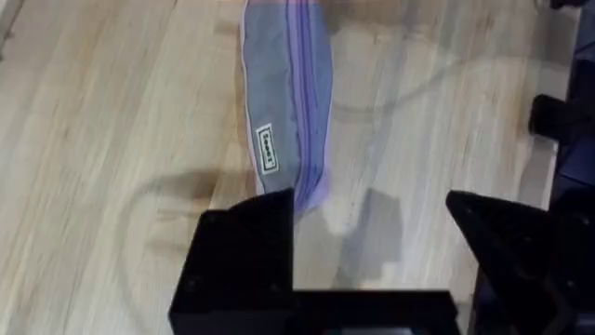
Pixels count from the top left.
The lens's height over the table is 33.9 centimeters.
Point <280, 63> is 7.7 centimeters above the table.
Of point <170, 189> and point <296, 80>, point <296, 80> is higher.
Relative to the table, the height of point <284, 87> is 7.8 centimeters.
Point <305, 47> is 9.2 centimeters above the table.
